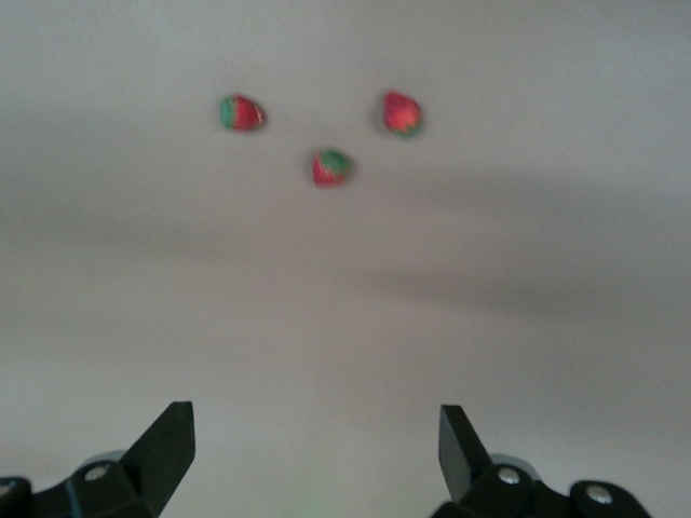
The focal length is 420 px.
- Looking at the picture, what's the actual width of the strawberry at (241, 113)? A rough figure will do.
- 4 centimetres.
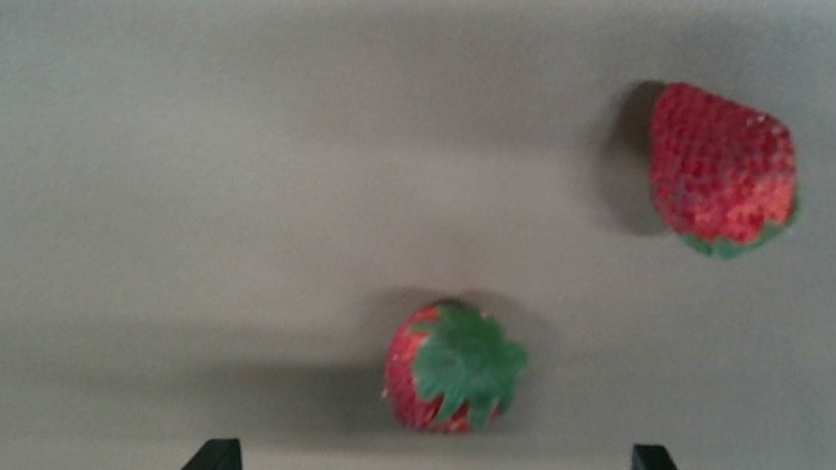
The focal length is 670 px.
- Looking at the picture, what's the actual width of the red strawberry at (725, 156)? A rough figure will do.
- 3 centimetres.
